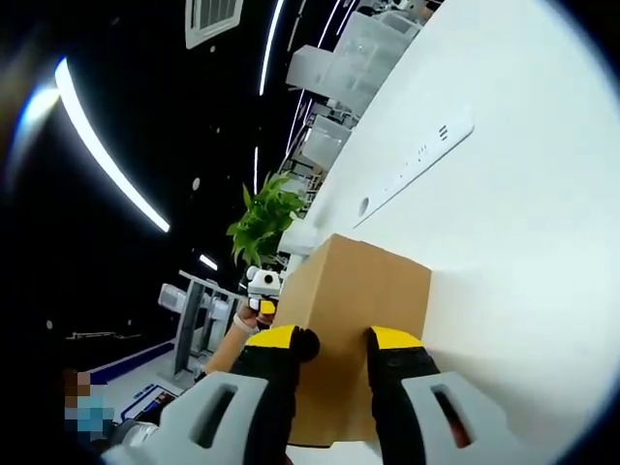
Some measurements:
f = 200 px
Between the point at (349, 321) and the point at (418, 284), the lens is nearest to the point at (349, 321).
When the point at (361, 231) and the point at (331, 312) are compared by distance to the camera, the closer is the point at (331, 312).
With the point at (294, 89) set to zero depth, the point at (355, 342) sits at -422 centimeters.
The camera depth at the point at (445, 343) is 11 centimeters.
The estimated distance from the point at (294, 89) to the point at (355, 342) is 584 centimeters.
